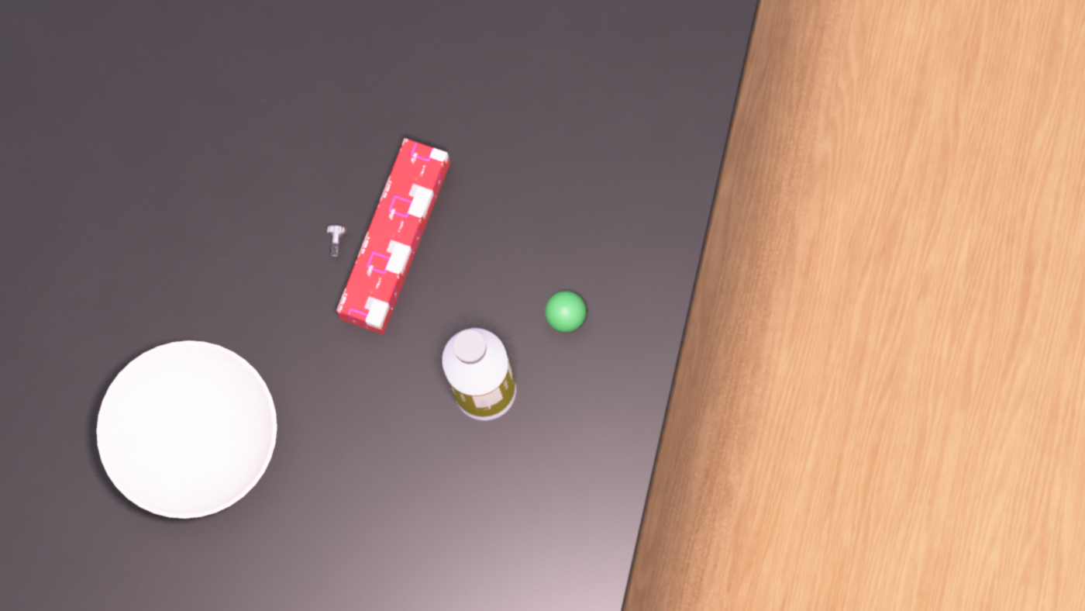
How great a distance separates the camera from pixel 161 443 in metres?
4.07

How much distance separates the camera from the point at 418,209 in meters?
4.08

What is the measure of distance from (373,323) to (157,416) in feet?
0.76

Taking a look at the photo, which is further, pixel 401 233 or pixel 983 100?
pixel 983 100

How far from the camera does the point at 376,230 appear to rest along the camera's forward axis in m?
4.08

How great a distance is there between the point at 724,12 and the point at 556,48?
0.17 metres

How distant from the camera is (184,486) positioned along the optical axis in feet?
13.32

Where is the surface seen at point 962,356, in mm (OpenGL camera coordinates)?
(484, -58, -4815)

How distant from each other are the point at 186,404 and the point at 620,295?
0.44m

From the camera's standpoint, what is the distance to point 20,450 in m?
4.09

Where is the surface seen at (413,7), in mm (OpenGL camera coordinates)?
(-128, 297, -4169)

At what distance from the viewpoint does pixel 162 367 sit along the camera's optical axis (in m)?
4.07

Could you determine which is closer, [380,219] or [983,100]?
[380,219]

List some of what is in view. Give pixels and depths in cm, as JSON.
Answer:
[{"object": "bolt", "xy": [335, 238], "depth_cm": 410.2}, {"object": "ball", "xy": [565, 311], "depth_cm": 404.3}]

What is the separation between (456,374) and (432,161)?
26.3cm

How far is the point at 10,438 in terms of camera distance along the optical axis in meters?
4.09

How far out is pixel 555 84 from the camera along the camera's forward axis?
414.0 centimetres
